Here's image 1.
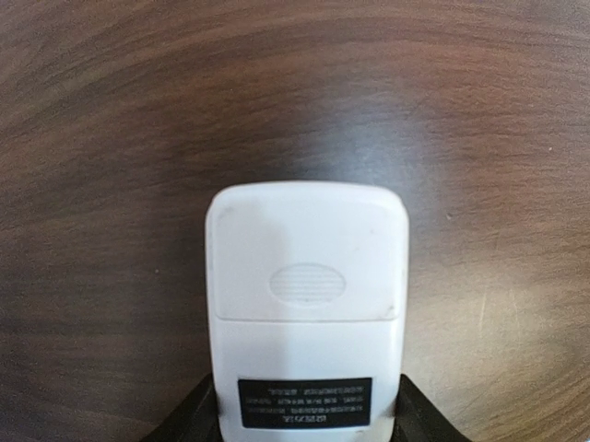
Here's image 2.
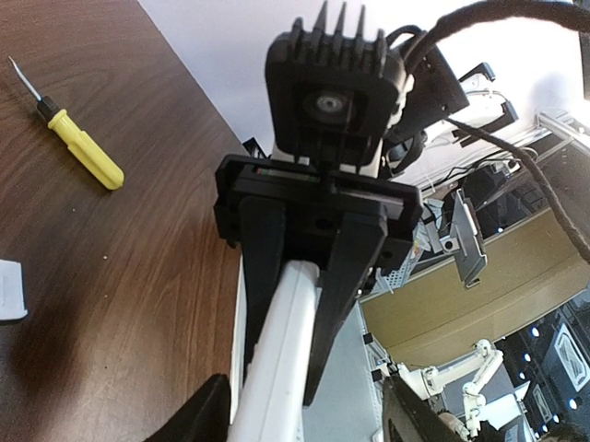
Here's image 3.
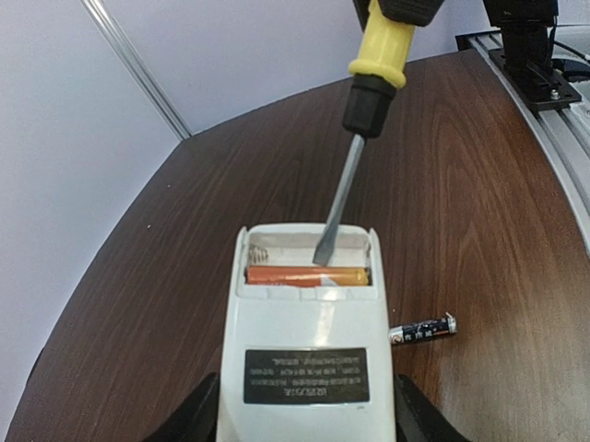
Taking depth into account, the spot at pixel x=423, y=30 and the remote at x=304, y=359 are fifty-nine centimetres apart.
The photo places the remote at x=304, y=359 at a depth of nine centimetres.
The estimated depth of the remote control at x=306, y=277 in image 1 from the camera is eight centimetres.
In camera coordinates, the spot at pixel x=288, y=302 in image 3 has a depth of ten centimetres.
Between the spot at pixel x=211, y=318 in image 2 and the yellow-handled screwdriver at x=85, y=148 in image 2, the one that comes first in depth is the yellow-handled screwdriver at x=85, y=148 in image 2.
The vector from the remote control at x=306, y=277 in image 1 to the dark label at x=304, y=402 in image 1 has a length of three centimetres.
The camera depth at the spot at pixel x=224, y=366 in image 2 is twenty-six centimetres.
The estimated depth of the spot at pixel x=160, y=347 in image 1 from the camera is ten centimetres.
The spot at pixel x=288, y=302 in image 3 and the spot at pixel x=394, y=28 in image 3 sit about nine centimetres from each other.
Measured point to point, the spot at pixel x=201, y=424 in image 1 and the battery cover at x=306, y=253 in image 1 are six centimetres apart.
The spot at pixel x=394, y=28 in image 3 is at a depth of eight centimetres.
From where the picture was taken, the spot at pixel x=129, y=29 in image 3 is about fifty-seven centimetres away.
